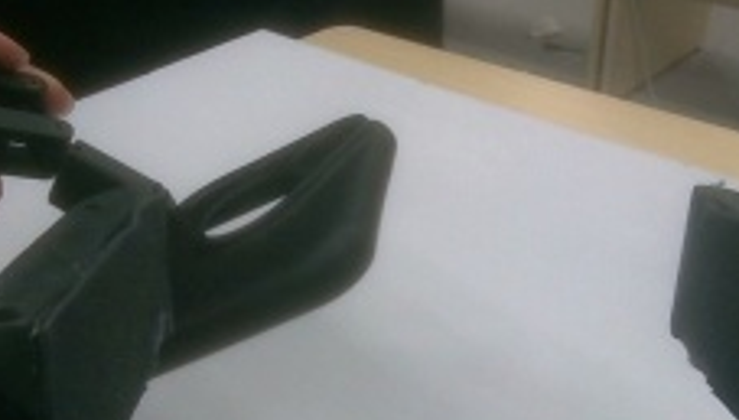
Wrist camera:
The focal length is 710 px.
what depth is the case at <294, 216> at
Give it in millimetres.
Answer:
Roughly 160 mm from the viewpoint.
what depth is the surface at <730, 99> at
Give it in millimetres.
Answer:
Roughly 1870 mm from the viewpoint.
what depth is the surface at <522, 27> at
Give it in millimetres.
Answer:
Roughly 2388 mm from the viewpoint.
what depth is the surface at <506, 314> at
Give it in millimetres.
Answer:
Roughly 319 mm from the viewpoint.
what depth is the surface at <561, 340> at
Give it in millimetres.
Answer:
Roughly 303 mm from the viewpoint.
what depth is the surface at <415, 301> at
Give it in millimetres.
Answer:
Roughly 330 mm from the viewpoint.
